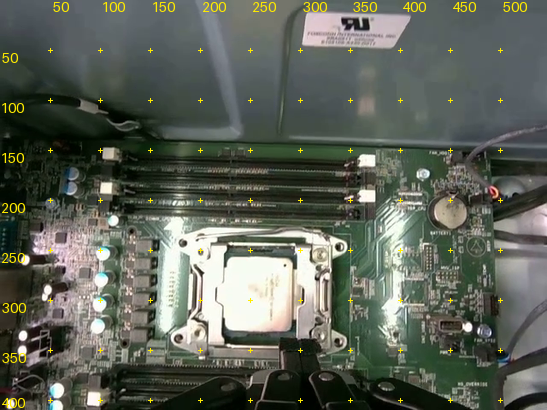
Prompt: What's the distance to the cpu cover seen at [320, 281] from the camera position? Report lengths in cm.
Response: 19.7 centimeters.

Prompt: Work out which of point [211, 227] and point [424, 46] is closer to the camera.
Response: Point [424, 46].

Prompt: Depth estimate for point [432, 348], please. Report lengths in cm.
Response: 20.0 centimeters.

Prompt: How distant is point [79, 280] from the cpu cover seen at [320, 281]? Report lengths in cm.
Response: 14.4 centimeters.

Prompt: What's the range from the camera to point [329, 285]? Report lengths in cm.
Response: 19.8 centimeters.

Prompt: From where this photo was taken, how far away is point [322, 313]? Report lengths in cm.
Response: 19.5 centimeters.

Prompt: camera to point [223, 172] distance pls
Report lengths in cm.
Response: 20.7 centimeters.

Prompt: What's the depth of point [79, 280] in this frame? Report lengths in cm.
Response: 20.1 centimeters.

